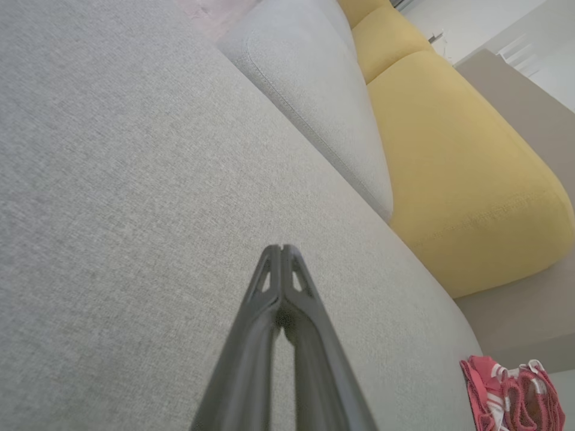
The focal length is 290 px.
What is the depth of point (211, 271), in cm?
18.9
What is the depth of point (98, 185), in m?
0.160
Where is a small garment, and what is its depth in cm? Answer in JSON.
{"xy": [513, 398], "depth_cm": 40.9}
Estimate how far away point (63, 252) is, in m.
0.136
